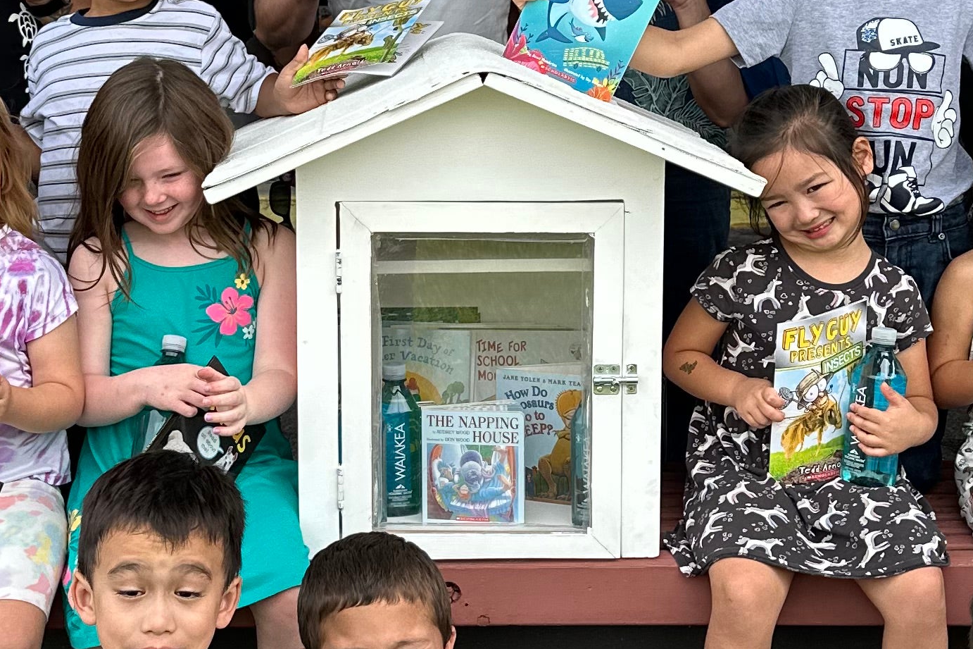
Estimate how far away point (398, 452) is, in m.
3.107
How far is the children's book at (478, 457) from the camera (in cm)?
310.4
